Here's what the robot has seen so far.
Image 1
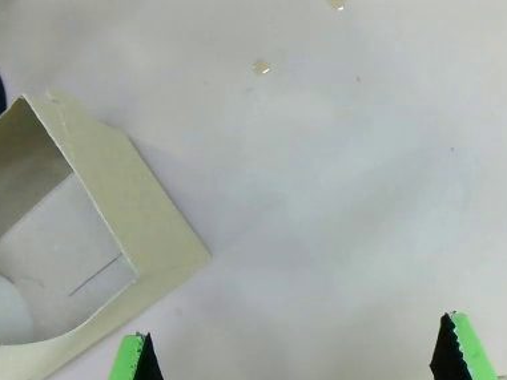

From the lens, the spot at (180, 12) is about 26 centimeters away.
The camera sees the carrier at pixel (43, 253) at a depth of 26 centimeters.
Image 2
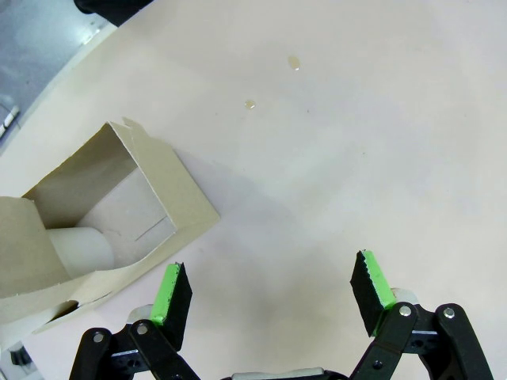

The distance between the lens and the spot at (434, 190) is 22 centimeters.
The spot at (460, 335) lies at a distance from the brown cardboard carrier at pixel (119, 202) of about 28 centimeters.
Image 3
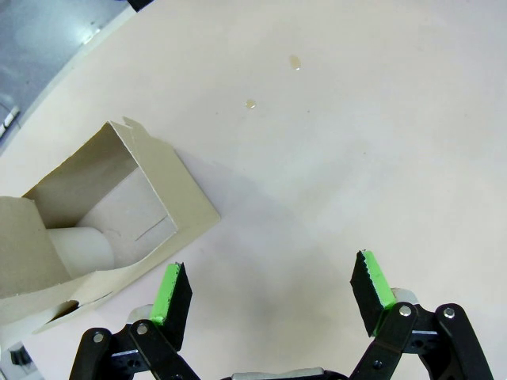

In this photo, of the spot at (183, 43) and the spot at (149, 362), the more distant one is the spot at (183, 43).
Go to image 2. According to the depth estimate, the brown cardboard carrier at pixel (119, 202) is 26 centimeters from the camera.
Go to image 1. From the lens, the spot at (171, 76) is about 26 centimeters away.
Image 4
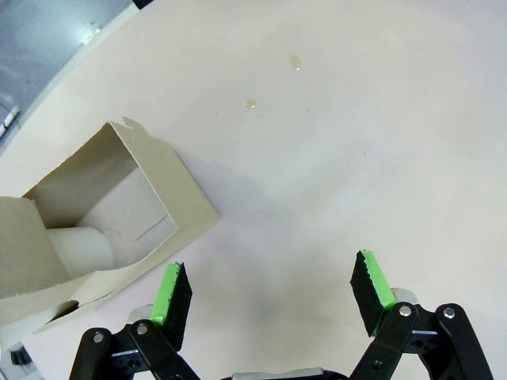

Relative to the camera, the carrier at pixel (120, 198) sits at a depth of 26 centimeters.
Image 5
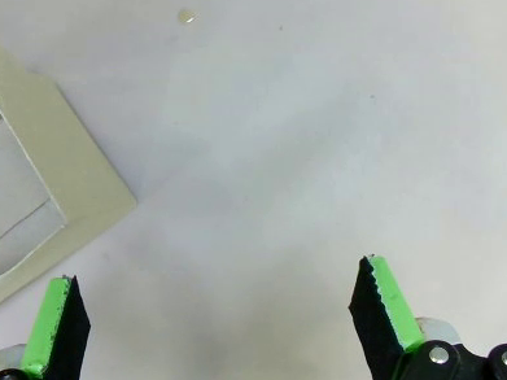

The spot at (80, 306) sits 13 centimeters from the camera.
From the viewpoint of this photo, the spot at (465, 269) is 24 centimeters away.
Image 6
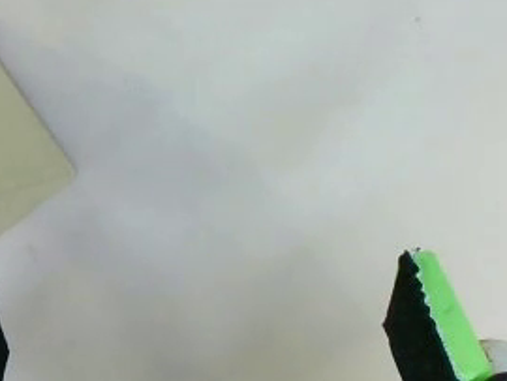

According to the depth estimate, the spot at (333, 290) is 24 centimeters from the camera.
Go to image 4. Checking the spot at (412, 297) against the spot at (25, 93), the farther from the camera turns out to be the spot at (25, 93).
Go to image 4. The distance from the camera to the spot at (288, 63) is 24 centimeters.
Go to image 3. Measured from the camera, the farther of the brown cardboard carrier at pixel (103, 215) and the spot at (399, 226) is the brown cardboard carrier at pixel (103, 215).
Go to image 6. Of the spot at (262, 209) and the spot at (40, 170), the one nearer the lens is the spot at (40, 170).
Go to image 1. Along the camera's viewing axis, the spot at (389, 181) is 23 centimeters out.
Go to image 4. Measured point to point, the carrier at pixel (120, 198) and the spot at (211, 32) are 19 centimeters apart.
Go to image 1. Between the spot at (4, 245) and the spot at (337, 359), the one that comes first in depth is the spot at (337, 359).
